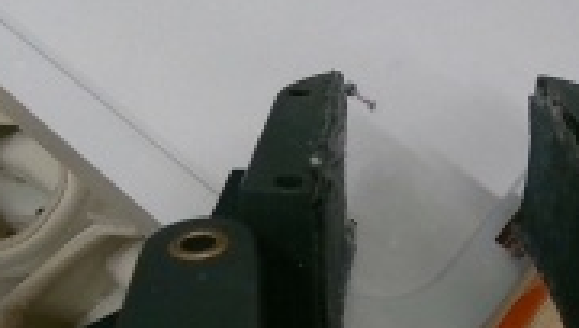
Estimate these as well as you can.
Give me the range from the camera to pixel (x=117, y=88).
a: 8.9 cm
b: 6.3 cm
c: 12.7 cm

c

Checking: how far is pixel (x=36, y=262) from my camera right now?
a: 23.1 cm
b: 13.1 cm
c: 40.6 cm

a

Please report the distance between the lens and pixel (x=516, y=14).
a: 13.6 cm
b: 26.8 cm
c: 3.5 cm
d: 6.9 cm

a

